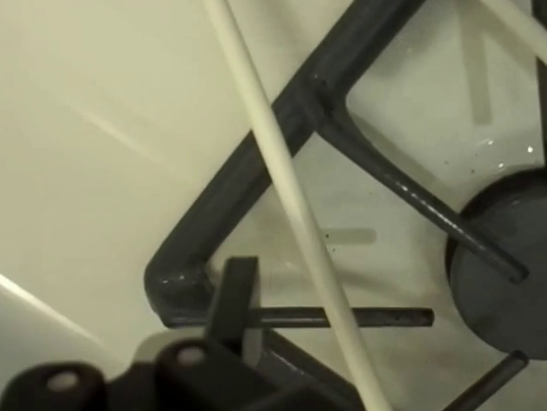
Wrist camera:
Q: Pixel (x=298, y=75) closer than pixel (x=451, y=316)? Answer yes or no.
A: yes
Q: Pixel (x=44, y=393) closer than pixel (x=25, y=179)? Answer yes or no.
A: yes
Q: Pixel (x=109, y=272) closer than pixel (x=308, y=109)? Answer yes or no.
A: no
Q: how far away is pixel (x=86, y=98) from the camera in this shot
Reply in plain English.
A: Pixel (x=86, y=98) appears at a camera distance of 0.277m.
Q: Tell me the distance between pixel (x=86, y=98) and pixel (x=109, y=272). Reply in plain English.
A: The real-world distance between pixel (x=86, y=98) and pixel (x=109, y=272) is approximately 0.075m.
